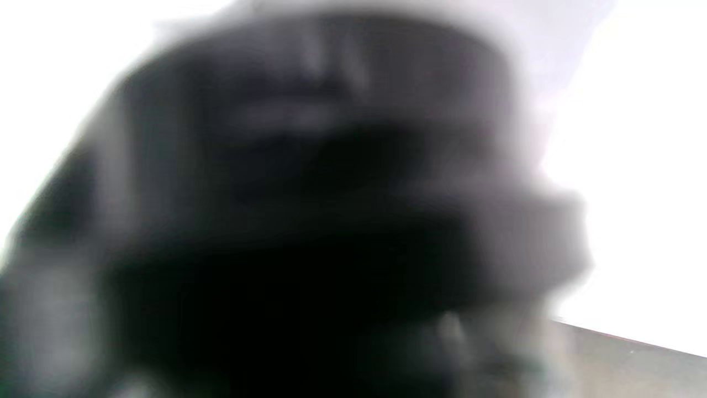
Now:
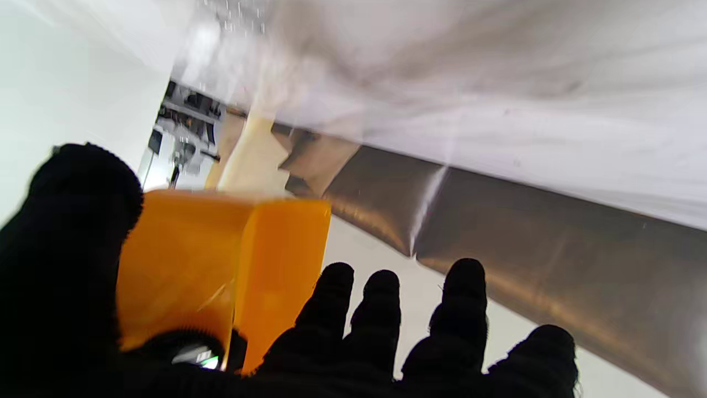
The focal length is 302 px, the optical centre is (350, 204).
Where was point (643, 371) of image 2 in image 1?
out of view
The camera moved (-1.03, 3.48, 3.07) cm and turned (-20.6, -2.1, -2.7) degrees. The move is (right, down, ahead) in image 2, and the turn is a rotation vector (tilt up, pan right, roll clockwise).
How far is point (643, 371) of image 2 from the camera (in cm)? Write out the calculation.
Same point in image 1: out of view, so can't triangulate
Depth ≈ 34.3 cm
